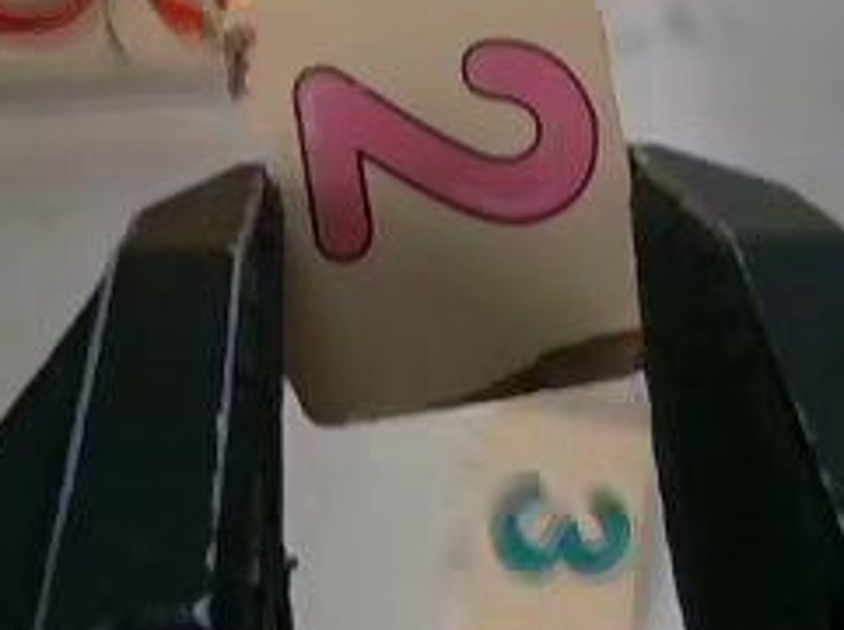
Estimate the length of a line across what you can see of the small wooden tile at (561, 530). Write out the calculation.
Actual span ≈ 2.9 cm
Endpoints: (460, 524), (645, 535)
Span in pixels = √((645 - 460)² + (535 - 524)²) = 185 px
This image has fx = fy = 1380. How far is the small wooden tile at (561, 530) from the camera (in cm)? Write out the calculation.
Depth = focal length × actual span / span in pixels = 1380 × 2.9 / 185 = 21.6 cm
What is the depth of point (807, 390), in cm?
6.6
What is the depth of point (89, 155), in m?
0.203
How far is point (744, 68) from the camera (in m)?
0.215
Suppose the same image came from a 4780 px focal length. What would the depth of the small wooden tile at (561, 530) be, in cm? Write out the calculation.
Depth = focal length × actual span / span in pixels = 4780 × 2.9 / 185 = 74.9 cm
